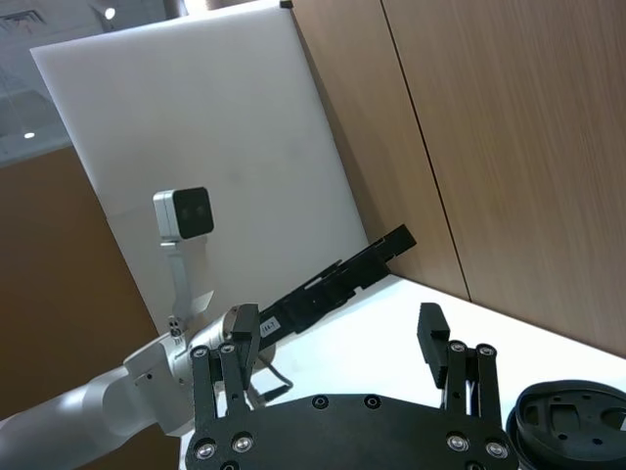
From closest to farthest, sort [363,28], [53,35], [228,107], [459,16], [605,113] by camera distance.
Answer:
[605,113]
[459,16]
[363,28]
[228,107]
[53,35]

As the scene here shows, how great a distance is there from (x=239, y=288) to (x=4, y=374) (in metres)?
0.439

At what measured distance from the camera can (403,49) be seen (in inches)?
20.01

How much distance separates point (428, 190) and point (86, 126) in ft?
1.886

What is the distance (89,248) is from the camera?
2.324 ft

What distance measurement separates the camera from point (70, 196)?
69.0cm

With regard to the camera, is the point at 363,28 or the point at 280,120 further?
the point at 280,120

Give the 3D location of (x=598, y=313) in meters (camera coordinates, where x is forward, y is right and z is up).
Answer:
(0.411, 0.307, -0.086)

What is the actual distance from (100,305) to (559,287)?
2.452ft

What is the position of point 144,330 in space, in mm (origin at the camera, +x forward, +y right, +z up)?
(755, -332, -189)

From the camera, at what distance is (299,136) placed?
790 mm

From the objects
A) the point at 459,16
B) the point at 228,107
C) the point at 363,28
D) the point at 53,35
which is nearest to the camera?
the point at 459,16

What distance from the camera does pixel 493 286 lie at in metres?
0.553

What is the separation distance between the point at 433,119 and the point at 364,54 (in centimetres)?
17.5

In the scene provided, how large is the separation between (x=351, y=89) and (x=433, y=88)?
0.735ft

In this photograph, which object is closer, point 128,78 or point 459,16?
point 459,16

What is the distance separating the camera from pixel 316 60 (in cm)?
75.8

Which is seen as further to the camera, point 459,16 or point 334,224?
point 334,224

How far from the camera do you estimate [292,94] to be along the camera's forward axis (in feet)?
2.544

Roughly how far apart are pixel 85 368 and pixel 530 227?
0.786 m

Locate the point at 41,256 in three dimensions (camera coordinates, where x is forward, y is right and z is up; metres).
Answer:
(0.684, -0.486, -0.039)

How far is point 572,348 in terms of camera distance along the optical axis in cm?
43.9

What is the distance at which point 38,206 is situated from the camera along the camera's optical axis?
67.5cm
